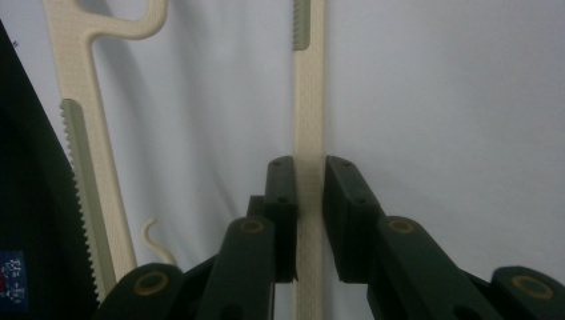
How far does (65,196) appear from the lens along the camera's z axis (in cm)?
13.9

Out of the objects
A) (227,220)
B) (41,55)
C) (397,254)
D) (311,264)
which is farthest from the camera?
(41,55)

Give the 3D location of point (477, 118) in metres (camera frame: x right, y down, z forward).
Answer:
(0.071, -0.015, 0.105)

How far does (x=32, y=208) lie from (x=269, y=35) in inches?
5.67

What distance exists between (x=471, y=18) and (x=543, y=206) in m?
0.072

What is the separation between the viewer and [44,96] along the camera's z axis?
146mm

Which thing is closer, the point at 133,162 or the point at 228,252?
the point at 228,252

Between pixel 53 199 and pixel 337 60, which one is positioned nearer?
pixel 337 60

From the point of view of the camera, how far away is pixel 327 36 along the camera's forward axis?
0.108 metres

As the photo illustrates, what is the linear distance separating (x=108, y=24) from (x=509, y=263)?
0.159m

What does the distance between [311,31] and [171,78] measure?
69 millimetres

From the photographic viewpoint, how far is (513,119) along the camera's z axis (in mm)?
103

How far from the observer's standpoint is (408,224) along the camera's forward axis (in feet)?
0.229

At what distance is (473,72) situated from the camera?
0.106 m

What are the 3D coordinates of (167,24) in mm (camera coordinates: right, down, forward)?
(-53, -62, 133)

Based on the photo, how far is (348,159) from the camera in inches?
4.48

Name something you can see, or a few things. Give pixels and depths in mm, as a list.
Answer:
- small clothes hook (167, 255): 125 mm
- toothed strip (85, 187): 96 mm

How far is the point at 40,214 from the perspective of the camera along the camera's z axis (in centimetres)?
14.3
